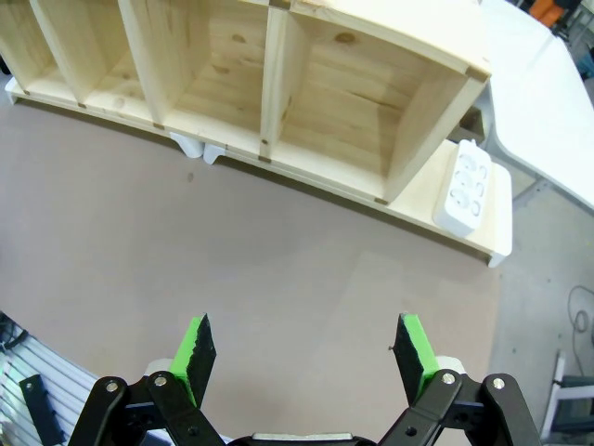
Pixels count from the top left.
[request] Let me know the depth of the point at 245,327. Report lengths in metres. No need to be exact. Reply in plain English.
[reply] The range from the camera to the point at 245,327 is 0.47 m.
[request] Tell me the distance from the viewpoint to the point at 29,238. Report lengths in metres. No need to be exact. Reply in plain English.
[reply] Along the camera's viewing axis, the point at 29,238 is 0.46 m out.
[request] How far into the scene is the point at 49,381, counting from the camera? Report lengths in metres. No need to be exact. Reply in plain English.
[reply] The camera is separated from the point at 49,381 by 0.49 m.
